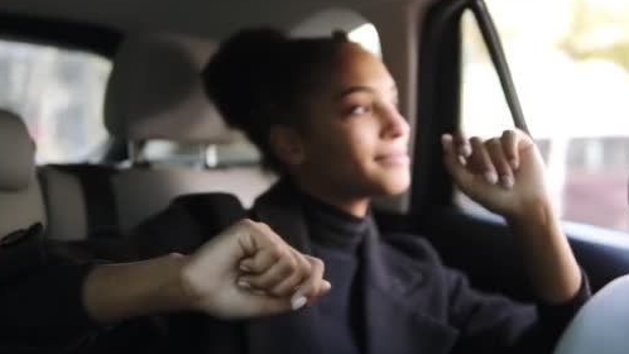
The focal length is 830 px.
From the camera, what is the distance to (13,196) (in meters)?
1.43

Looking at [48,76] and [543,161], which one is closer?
[543,161]

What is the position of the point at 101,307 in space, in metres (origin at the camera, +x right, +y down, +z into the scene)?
(-0.26, 0.16, 0.99)

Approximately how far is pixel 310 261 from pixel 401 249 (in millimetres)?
594

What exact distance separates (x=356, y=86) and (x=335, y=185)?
0.16m

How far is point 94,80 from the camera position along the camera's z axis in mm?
2193

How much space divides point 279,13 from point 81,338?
0.99m

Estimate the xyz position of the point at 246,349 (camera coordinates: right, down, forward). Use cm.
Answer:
(-10, 25, 118)

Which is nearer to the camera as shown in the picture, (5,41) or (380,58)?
(380,58)

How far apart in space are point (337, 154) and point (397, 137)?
0.10 m

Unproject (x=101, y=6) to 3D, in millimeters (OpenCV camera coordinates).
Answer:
(-519, -414, 2010)

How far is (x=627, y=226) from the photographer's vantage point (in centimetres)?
128

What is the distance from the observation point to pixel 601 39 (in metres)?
1.68

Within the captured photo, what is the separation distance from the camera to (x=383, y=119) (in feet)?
4.36

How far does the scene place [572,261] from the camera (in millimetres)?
1169

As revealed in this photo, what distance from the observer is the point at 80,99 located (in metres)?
2.16

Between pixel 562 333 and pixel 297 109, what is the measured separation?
56 cm

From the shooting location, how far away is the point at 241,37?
1631 mm

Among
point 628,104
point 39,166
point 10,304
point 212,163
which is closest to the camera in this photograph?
point 10,304

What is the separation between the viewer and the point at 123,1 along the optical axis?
196 cm

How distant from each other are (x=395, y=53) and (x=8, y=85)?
930 millimetres

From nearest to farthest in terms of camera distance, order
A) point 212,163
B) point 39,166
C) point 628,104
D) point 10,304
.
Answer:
point 10,304
point 628,104
point 39,166
point 212,163
